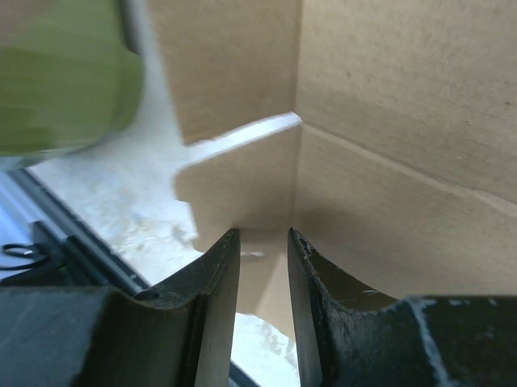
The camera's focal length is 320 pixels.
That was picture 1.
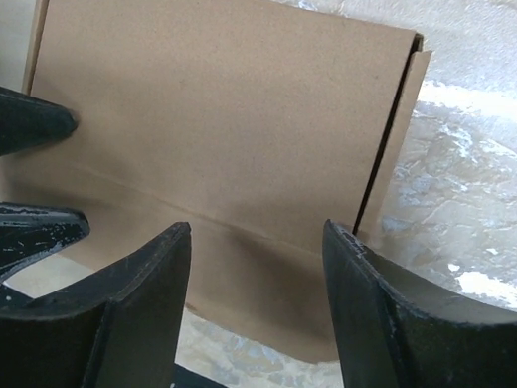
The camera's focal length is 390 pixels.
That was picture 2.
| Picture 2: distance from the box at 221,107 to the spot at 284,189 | 4.3 centimeters |
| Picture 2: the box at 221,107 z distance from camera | 16.3 centimeters |
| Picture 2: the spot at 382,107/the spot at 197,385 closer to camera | The spot at 382,107 |
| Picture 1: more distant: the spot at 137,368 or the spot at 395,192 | The spot at 395,192 |
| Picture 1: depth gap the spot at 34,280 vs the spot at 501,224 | 20.8 centimeters |
